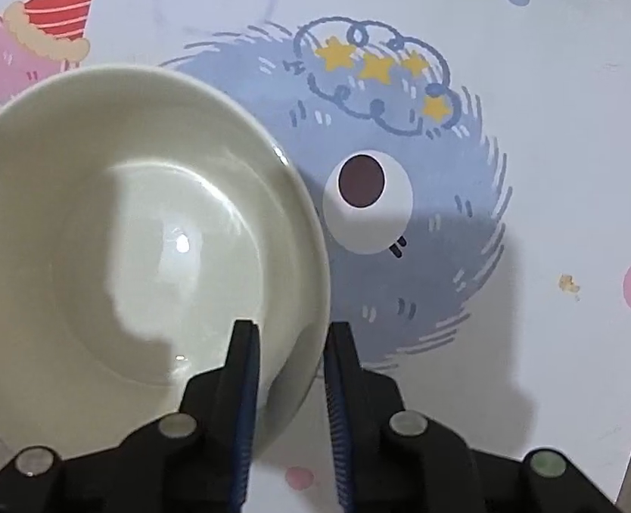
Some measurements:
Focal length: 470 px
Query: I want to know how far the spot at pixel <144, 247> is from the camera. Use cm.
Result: 14.5 centimetres
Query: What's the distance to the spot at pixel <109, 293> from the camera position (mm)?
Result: 146 millimetres
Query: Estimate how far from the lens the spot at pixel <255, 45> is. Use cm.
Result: 20.2 centimetres
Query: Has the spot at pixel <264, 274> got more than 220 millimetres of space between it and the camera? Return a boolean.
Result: False
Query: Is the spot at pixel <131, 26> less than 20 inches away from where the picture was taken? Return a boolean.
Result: True
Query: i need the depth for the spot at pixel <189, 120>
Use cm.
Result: 12.0 centimetres
